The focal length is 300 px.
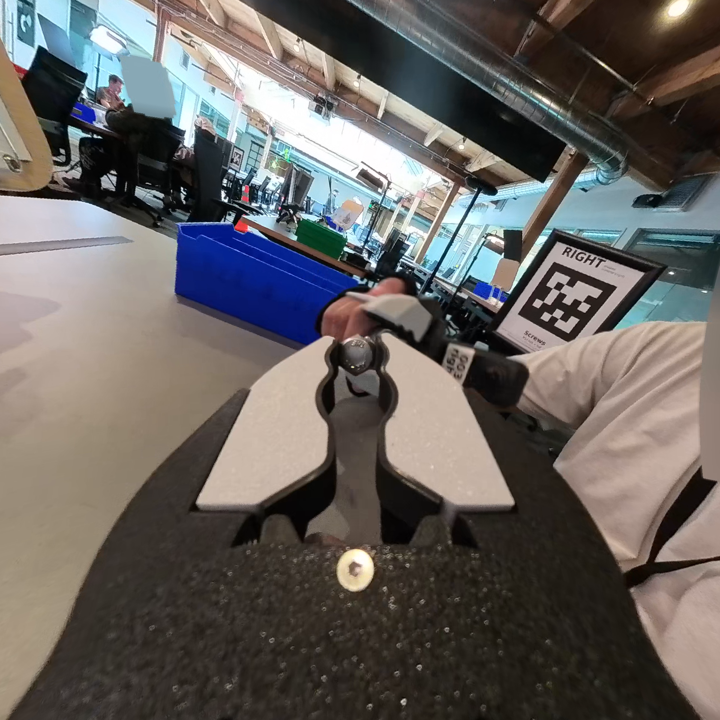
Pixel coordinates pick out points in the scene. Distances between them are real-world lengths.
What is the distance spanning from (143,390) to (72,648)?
273 mm

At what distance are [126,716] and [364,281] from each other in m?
2.920

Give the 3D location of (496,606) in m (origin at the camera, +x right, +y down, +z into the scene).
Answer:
(0.020, 0.037, 0.045)

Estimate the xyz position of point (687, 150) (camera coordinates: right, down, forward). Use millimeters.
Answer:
(3601, -2307, 3321)

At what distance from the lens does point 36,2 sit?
397.8 centimetres

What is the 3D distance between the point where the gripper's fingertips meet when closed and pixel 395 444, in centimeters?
7.5

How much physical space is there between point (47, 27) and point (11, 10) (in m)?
2.652

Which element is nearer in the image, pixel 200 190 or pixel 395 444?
pixel 395 444

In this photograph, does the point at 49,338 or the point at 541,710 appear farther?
the point at 49,338

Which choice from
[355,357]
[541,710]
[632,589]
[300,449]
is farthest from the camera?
[632,589]

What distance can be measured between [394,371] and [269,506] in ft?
0.186

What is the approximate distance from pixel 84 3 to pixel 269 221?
240.16 inches

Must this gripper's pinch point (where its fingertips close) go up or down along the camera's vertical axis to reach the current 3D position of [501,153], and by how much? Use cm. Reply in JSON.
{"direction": "up", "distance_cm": 255.0}

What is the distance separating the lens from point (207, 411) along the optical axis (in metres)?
0.283

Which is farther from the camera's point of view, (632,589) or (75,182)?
(75,182)

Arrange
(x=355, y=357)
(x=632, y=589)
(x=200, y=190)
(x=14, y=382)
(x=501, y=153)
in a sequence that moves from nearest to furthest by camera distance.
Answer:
(x=355, y=357) < (x=14, y=382) < (x=632, y=589) < (x=200, y=190) < (x=501, y=153)

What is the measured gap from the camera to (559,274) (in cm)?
75.6

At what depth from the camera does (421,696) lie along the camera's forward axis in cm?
3.8

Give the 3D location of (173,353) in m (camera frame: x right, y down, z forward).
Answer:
(-0.207, -0.007, 0.335)

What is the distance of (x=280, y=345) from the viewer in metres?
0.463

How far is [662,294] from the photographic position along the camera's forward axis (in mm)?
3617

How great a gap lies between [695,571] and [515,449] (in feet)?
1.282

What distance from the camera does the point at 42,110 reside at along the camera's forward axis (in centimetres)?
200.4

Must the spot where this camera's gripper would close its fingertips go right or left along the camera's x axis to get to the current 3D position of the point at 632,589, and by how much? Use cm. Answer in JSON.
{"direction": "right", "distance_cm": 28.5}

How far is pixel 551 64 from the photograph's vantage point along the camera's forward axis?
3.036 m

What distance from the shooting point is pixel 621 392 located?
15.41 inches

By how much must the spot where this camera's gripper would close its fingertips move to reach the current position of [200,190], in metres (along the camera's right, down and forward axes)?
(-1.025, -1.082, 1.799)
